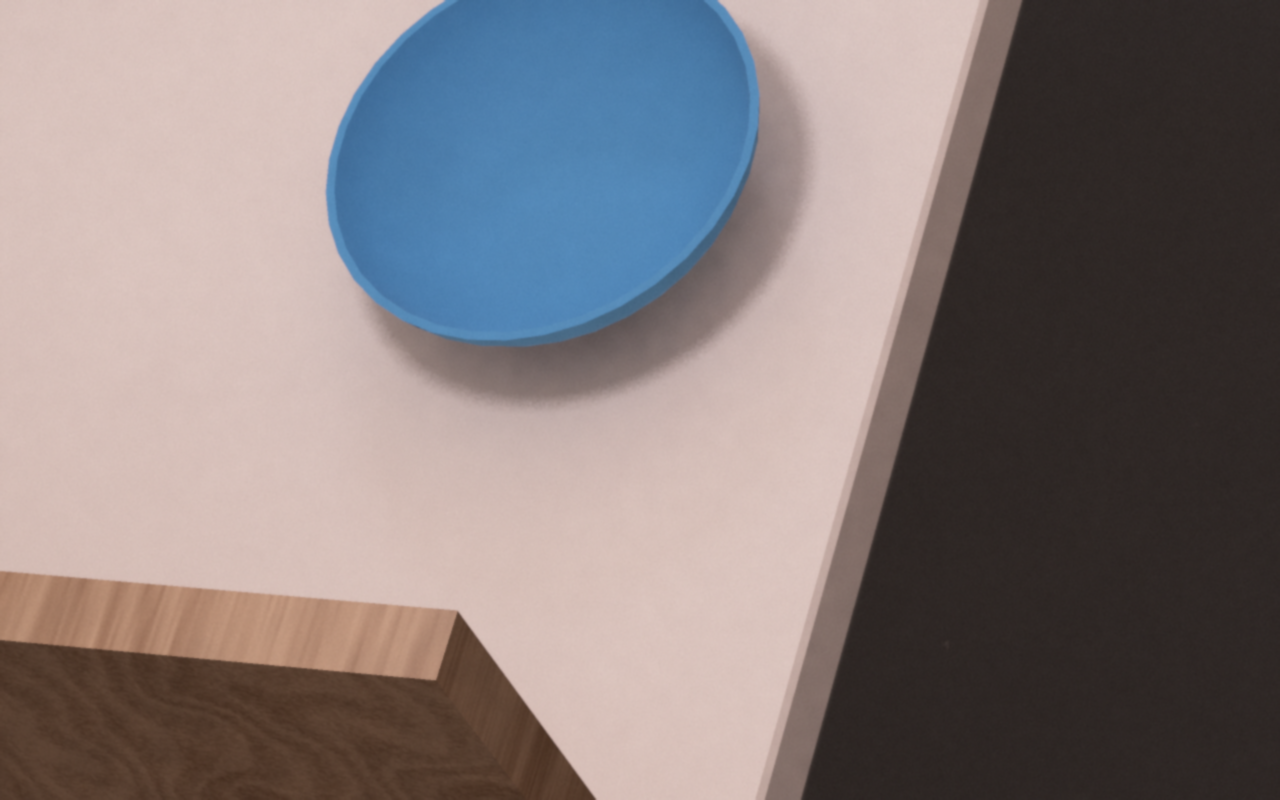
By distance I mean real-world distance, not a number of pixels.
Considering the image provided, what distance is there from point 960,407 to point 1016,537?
0.244ft

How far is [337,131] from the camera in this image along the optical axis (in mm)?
1725

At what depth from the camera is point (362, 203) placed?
1.722 metres

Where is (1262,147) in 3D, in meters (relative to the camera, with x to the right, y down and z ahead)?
(0.274, -0.111, 2.400)

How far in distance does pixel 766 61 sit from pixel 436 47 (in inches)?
4.17

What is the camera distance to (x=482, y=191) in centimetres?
173.6

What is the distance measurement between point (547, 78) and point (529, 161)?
2.9 centimetres

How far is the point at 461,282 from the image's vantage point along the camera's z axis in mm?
1715

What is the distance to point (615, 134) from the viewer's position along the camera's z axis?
5.676 feet

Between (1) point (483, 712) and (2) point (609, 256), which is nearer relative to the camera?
(1) point (483, 712)

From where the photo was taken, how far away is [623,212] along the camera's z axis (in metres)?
1.713

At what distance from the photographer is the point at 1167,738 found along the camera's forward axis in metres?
2.261

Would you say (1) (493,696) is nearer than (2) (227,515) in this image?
Yes

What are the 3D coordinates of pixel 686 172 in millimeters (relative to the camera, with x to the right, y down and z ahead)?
(15, -72, 1713)

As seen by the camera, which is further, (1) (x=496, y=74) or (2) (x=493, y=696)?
(1) (x=496, y=74)

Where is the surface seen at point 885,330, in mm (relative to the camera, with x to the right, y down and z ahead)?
(75, -21, 1661)

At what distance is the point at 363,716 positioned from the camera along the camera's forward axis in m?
1.399

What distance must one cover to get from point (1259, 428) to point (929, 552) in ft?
0.496

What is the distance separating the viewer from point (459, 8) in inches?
68.45

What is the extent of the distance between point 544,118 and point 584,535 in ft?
0.515
